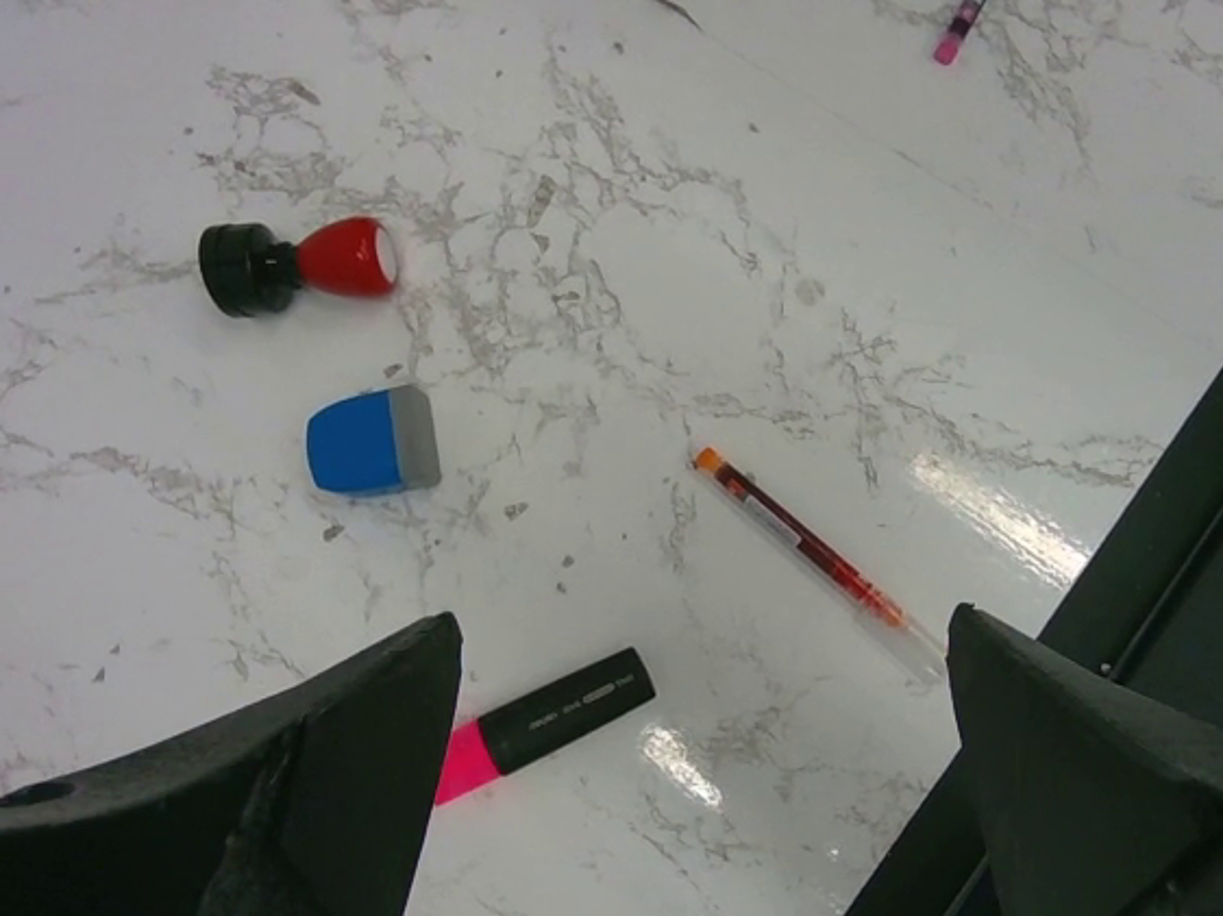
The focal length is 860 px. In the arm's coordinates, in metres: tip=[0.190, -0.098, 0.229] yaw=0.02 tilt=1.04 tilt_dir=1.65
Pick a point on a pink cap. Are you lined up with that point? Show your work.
Pink cap: at (471, 766)
Where the gripper would land, going straight down: (760, 647)
Gap right in the picture ~ -0.120 m
Gap up in the picture ~ -0.049 m
Picture right, in the arm's axes = (cos(yaw), sin(yaw)) = (cos(0.02), sin(0.02)) = (1.000, 0.020)
Picture up, in the arm's axes = (-sin(yaw), cos(yaw)) = (-0.020, 1.000)
Move = gap right * picture right + gap up * picture up = -0.120 * (1.000, 0.020) + (-0.049) * (-0.020, 1.000) = (-0.119, -0.051) m
Goal = tip + move = (0.190, -0.098) + (-0.119, -0.051) = (0.071, -0.149) m
Length of the move = sqrt((-0.119)**2 + (-0.051)**2) = 0.129 m
Lined up (within 0.02 m)? 0.129 >= 0.02, so no
